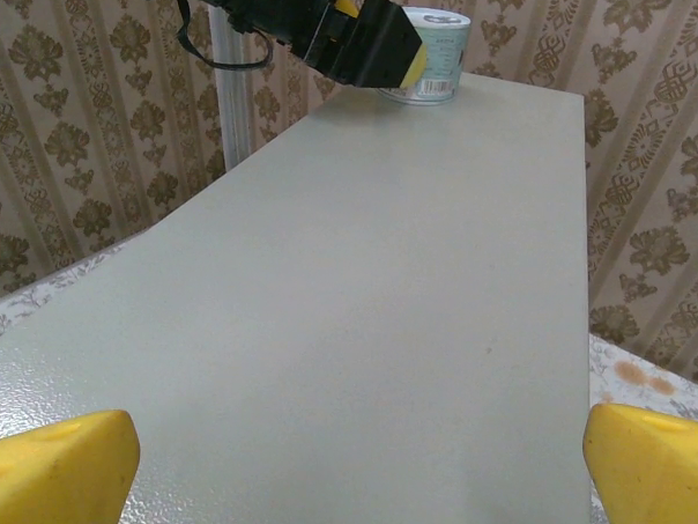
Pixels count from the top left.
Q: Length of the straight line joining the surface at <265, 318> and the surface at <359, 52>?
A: The distance is about 22.3 cm.
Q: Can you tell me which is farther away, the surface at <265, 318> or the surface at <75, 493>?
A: It's the surface at <265, 318>.
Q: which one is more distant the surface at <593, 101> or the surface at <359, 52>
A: The surface at <593, 101> is the farther one.
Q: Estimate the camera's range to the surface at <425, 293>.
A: I'd estimate 20.1 cm.
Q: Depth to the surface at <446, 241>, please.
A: Roughly 23.4 cm from the viewpoint.
